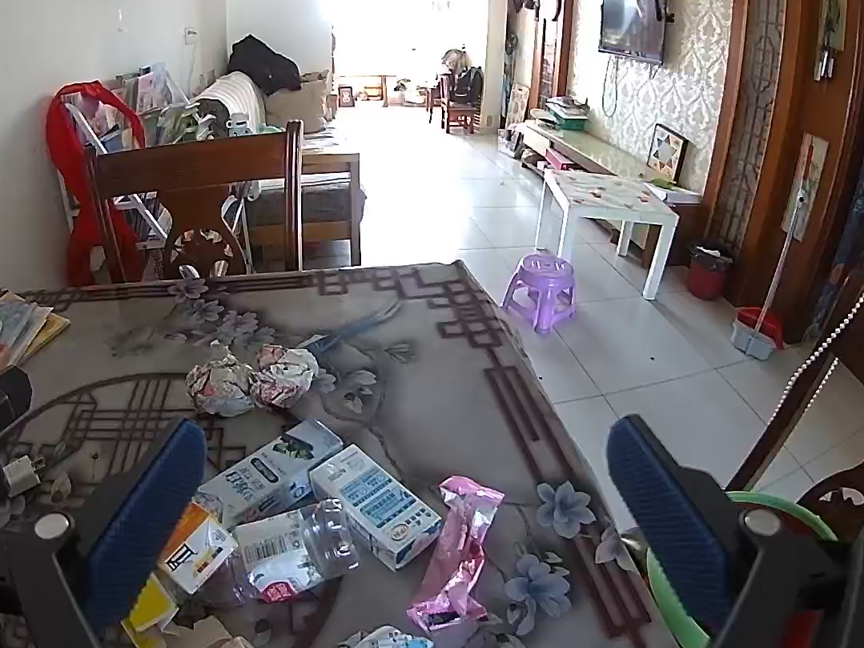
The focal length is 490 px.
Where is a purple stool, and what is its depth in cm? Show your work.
Location: (549, 278)
Endpoints: (531, 323), (557, 258)
Size in pixels = √((557 - 531)² + (323 - 258)²) = 70 px
Actual size ≈ 28.4 cm
Depth = focal length × actual size / size in pixels = 490 × 28.4 / 70 = 198.8 cm
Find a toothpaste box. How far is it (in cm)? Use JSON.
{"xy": [393, 524], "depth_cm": 35.0}
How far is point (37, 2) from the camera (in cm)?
76.5
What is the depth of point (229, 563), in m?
0.30
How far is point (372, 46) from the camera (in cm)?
482.1
